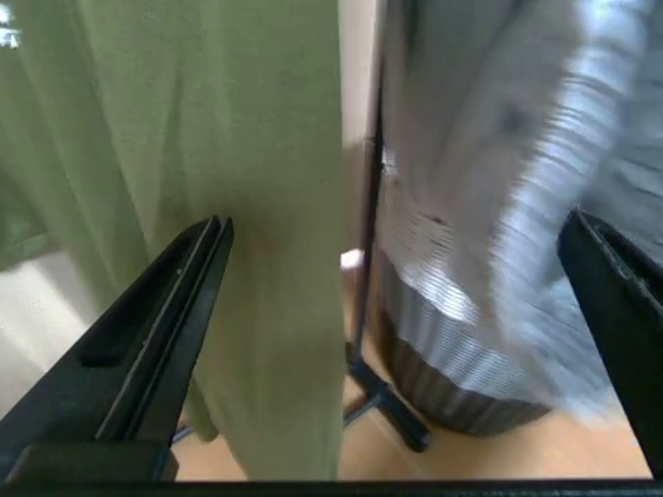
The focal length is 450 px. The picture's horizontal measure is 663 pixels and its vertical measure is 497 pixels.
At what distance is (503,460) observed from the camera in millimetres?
738

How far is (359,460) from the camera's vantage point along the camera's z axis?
75.9 cm

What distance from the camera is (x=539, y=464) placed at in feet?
2.404

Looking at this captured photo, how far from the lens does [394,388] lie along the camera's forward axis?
84.6 cm

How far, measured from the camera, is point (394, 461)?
758 millimetres

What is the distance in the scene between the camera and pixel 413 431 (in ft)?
2.561

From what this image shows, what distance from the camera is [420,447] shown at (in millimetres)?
766

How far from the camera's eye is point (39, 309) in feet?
2.140
